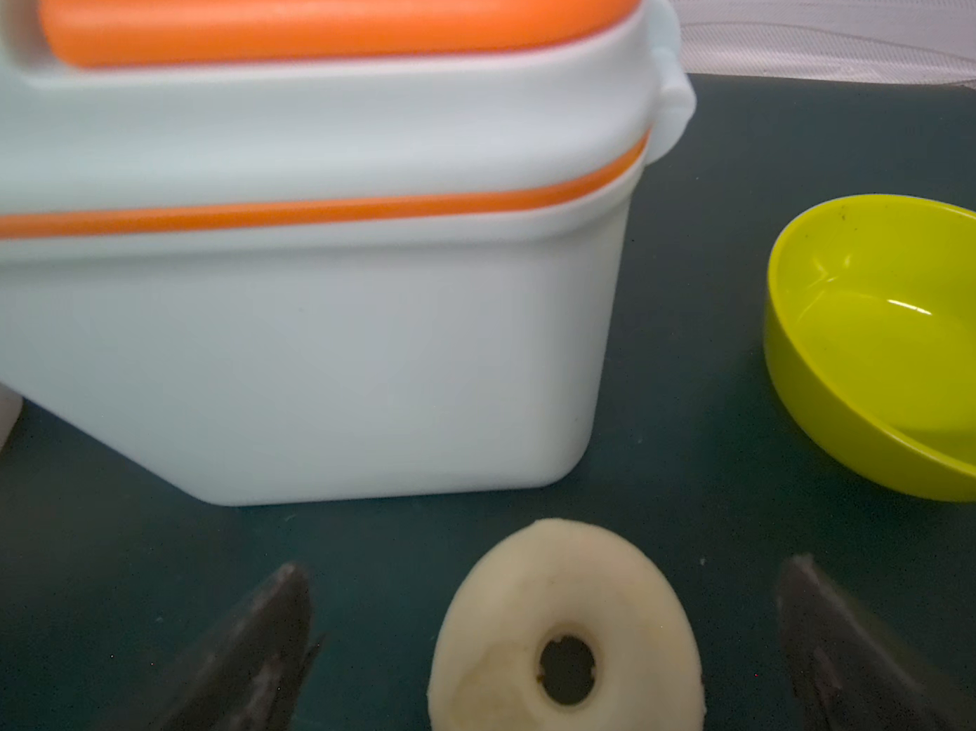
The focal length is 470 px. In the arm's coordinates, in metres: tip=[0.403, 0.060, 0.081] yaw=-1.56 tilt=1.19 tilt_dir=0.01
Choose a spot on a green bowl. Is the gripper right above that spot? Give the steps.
Green bowl: at (964, 349)
Going straight down, the gripper lands at: (534, 645)
Offset right in the picture: about 0.184 m
Offset up in the picture: about 0.104 m
Picture right, in the arm's axes = (cos(yaw), sin(yaw)) = (cos(-1.56), sin(-1.56)) = (0.011, -1.000)
Picture up, in the arm's axes = (-sin(yaw), cos(yaw)) = (1.000, 0.011)
Move = offset right * picture right + offset up * picture up = 0.184 * (0.011, -1.000) + 0.104 * (1.000, 0.011) = (0.106, -0.183) m
Target = tip + move = (0.403, 0.060) + (0.106, -0.183) = (0.509, -0.123) m
Distance to move = sqrt(0.106^2 + (-0.183)^2) = 0.211 m
Lined up (within 0.02 m)? 0.211 >= 0.02, so no
